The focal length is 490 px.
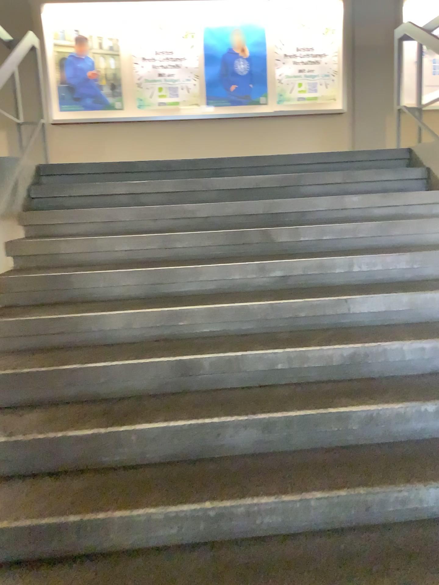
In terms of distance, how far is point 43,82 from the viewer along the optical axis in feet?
11.5

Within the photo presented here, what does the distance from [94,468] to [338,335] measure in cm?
124

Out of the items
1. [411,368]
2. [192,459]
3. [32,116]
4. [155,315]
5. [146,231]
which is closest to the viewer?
[192,459]

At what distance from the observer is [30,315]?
94.8 inches

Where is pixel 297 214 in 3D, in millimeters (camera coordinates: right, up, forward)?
(493, 447, 3043)

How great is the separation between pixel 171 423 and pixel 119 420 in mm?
210

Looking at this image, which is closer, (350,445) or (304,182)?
(350,445)

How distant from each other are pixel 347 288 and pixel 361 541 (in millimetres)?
1332

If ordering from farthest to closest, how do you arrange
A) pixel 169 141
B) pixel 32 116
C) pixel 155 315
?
pixel 169 141, pixel 32 116, pixel 155 315

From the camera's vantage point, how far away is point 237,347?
2.23 m

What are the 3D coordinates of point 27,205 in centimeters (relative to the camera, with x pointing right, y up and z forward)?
(-125, 53, 319)

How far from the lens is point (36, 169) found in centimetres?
354

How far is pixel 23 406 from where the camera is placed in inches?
82.0

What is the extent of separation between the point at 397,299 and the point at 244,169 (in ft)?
5.13

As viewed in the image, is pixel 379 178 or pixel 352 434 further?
pixel 379 178

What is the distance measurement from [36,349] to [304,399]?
4.11ft

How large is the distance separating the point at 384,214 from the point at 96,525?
2364mm

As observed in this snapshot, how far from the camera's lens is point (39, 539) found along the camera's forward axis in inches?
64.8

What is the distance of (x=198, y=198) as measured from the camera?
3326 millimetres

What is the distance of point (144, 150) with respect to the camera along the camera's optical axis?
3793 millimetres

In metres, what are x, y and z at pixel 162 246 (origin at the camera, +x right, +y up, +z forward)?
(-0.33, 0.23, 2.87)

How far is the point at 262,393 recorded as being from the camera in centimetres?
207

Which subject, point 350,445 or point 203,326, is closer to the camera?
point 350,445
